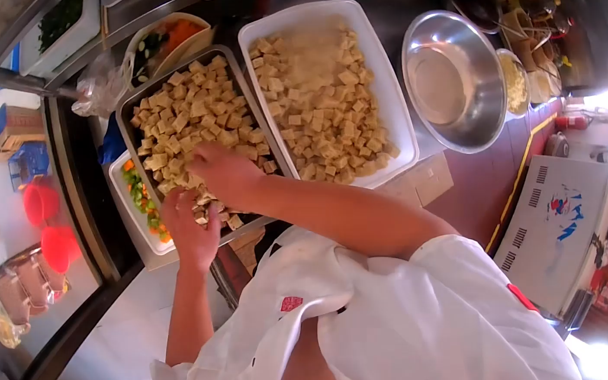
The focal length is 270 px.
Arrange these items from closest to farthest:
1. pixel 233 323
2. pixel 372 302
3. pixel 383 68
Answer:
pixel 372 302 → pixel 233 323 → pixel 383 68

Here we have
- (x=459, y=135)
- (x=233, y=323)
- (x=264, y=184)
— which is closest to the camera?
(x=233, y=323)

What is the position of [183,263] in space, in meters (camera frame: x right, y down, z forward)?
(-0.217, 0.132, 0.431)

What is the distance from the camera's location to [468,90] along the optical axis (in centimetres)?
68.6

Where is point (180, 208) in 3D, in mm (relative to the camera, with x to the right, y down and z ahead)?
(-224, 33, 444)

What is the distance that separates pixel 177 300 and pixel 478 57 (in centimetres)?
96.0

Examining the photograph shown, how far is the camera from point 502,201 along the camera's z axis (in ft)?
6.26

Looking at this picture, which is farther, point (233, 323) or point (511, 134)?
point (511, 134)

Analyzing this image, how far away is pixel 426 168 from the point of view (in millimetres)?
1602

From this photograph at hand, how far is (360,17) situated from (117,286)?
83.8cm

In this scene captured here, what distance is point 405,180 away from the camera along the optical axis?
160.3 centimetres

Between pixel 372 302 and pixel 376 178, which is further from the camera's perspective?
pixel 376 178

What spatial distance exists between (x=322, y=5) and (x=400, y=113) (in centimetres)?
27.9

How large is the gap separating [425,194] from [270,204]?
151.7 centimetres

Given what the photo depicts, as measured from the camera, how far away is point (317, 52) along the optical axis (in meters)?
0.47

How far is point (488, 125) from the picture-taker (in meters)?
0.62

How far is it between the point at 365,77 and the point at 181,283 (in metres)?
0.55

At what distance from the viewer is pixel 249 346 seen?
24.9 cm

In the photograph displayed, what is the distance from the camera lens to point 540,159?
67.69 inches

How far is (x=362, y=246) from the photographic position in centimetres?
33.5

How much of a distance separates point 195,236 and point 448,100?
2.663ft

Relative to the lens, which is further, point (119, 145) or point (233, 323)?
point (119, 145)

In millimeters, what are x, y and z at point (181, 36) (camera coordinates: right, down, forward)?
(-304, -371, 518)
